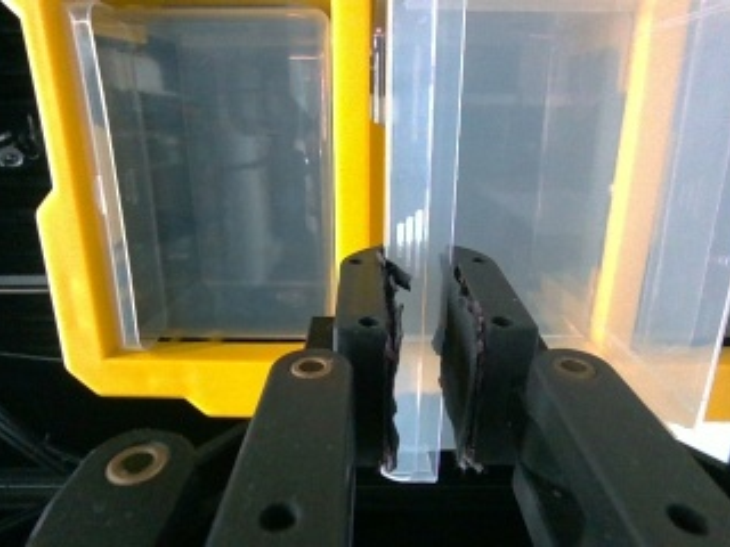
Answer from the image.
Compared to the spot at pixel [633, 210], how much farther from the lens is the spot at pixel [44, 443] (centimeters)? Answer: 102.6
Report the depth difference of the spot at pixel [1, 468] with respect to the spot at pixel [245, 185]. Report lengths in centimeters. Answer: 101.9
Not the pixel distance, the real one: how far is the spot at pixel [44, 443] from the spot at pixel [272, 404] (centimeters)? Answer: 142.6
In this picture, how far from the camera is the spot at pixel [436, 283] (centimeters)? Answer: 10.5
What's the length of the vector from the spot at pixel [245, 185] to the spot at pixel [357, 39] (centimeters)? Answer: 6.2
How far away does the spot at pixel [272, 404] sit from the point where this was shot (centimeters)? Answer: 6.5
